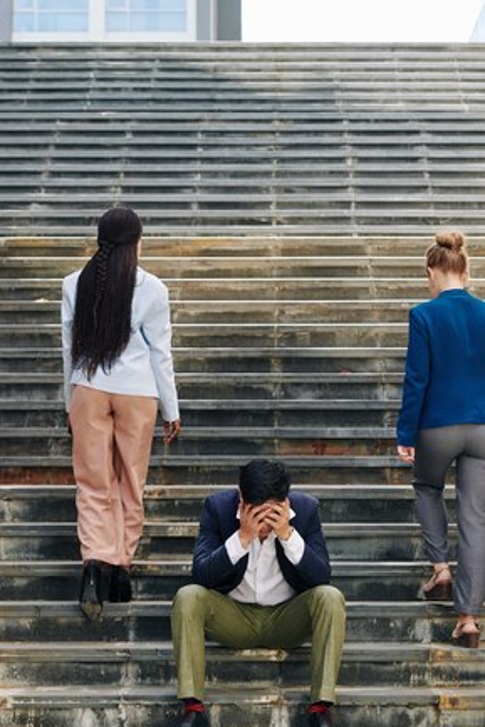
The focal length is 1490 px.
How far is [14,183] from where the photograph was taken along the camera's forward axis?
1103cm

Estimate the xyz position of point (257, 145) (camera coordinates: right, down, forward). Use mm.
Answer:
(119, -1711, 11720)

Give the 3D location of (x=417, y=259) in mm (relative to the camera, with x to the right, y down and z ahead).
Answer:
(1106, -659, 9439)

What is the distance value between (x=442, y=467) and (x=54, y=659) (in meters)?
1.61

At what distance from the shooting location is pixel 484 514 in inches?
218

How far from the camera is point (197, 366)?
8093mm

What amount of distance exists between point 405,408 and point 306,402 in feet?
6.50

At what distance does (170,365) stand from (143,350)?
0.14 m

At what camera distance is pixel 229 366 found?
8081mm

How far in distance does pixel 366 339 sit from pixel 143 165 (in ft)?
11.8

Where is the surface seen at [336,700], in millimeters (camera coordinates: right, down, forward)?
(329, 1180, 5202)

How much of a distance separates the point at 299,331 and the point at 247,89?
513 cm

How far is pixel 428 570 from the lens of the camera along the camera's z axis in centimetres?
596

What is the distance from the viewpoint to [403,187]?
1096 centimetres

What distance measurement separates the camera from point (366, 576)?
19.6 feet

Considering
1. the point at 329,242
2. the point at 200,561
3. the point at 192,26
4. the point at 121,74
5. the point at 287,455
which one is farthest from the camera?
the point at 192,26

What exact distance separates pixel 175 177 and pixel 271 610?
6.30 m

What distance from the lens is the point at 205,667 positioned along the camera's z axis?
5.40 metres

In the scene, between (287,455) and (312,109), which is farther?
(312,109)

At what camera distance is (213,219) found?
10.4 metres

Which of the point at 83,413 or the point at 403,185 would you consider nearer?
the point at 83,413

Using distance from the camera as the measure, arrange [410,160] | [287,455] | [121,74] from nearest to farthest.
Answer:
[287,455], [410,160], [121,74]

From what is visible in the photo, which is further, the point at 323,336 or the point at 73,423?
the point at 323,336
